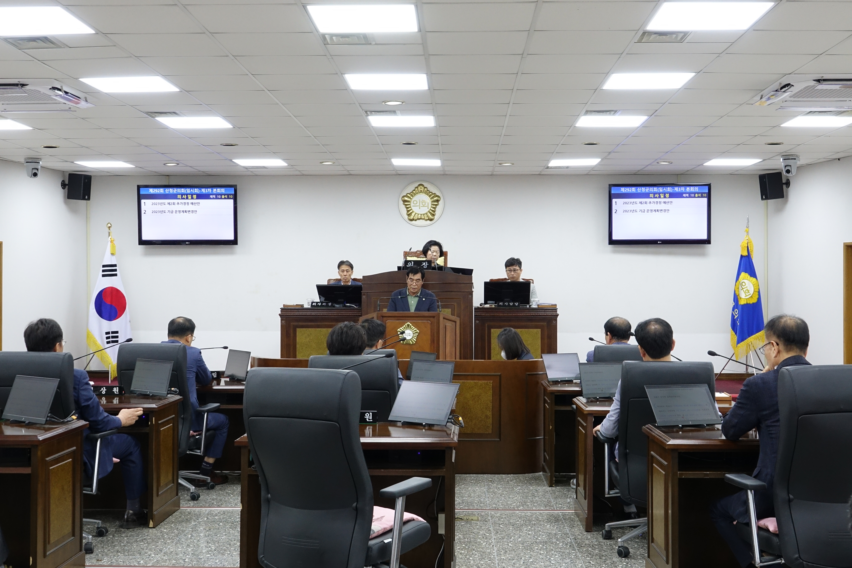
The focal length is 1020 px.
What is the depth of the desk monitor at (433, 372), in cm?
660.7
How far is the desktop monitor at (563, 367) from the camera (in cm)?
817.0
